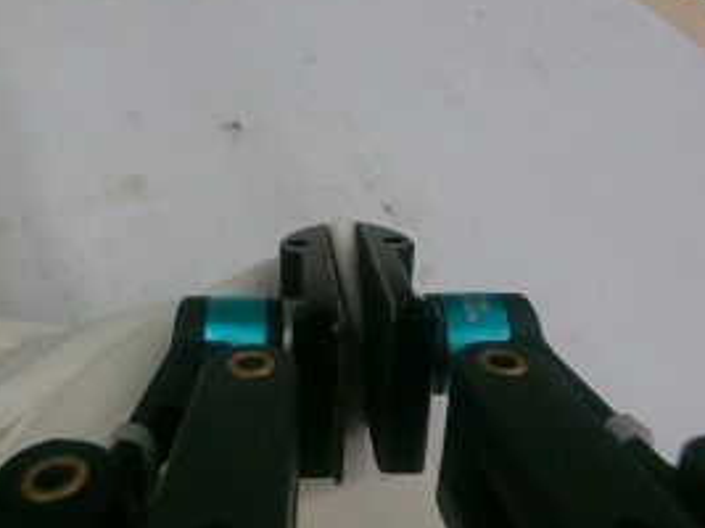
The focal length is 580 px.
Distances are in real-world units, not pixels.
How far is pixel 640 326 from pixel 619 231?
0.043 metres

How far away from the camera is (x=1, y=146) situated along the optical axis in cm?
21.9

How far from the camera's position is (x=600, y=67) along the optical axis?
0.986 feet

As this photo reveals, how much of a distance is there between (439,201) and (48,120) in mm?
166

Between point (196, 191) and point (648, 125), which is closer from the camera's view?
point (196, 191)

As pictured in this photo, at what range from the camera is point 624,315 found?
8.52 inches

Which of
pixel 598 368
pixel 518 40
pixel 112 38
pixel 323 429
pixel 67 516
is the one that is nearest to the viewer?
pixel 67 516

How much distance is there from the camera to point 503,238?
22.8cm

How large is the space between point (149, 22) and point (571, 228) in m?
0.218

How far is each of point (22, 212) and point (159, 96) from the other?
8.1 cm

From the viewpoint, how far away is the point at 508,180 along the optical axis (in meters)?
0.246

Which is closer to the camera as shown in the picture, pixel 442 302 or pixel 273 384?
pixel 273 384

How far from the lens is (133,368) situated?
0.165 m

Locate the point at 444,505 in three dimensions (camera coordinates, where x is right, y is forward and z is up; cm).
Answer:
(1.2, 7.9, -3.3)

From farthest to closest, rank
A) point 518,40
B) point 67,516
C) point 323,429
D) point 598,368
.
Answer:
point 518,40 → point 598,368 → point 323,429 → point 67,516

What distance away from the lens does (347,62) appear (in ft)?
0.913

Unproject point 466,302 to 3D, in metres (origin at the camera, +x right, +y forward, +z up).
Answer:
(0.017, 0.091, -0.006)

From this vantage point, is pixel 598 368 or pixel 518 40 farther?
pixel 518 40

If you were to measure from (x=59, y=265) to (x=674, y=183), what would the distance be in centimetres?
24.9

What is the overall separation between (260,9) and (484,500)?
0.283 m

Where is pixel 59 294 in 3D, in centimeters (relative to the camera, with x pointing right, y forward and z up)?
(-10.0, 18.4, -1.0)

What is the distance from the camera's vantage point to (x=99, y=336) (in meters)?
0.169

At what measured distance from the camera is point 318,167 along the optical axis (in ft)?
0.774
